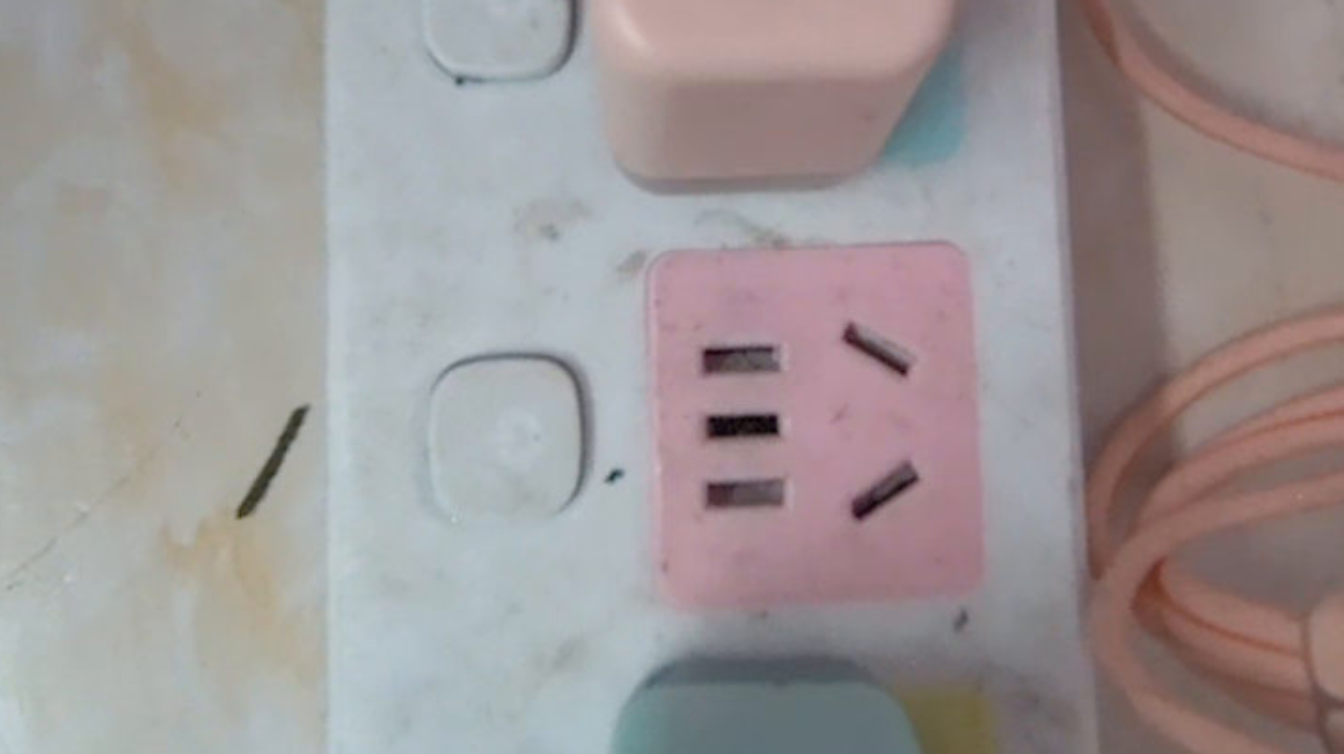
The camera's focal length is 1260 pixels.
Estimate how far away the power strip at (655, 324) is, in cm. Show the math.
Real size ≈ 7.6 cm
Edge pixels: (328, 324), (1067, 324)
Size in pixels = 1067 − 328 = 739 px
Distance from the camera = focal length × real size / size in pixels = 1260 × 7.6 / 739 = 13.0 cm
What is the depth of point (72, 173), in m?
0.154
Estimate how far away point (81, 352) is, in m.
0.153
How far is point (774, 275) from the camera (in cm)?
13.0
